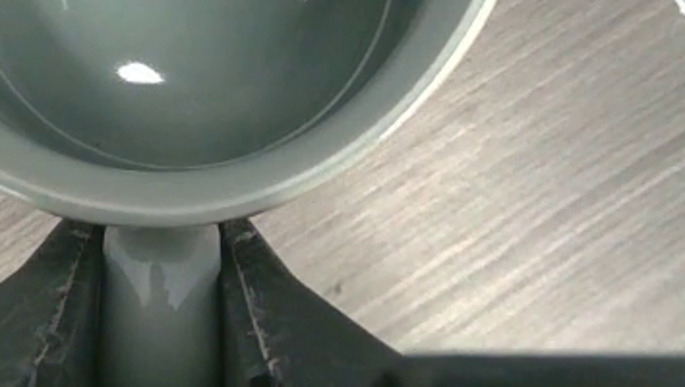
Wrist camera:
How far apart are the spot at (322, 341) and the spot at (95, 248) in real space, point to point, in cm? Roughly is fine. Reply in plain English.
approx 5 centimeters

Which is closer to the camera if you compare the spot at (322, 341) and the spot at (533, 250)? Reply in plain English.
The spot at (322, 341) is the nearer one.

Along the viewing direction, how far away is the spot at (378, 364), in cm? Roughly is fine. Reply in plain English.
It's roughly 8 centimeters from the lens.

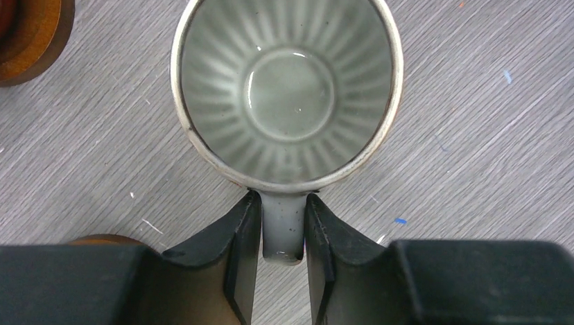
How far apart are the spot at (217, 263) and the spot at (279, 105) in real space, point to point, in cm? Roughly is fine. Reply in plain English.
approx 10 centimeters

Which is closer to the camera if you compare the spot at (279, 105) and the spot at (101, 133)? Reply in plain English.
The spot at (279, 105) is the nearer one.

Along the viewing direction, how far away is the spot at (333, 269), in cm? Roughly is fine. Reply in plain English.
It's roughly 6 centimeters from the lens.

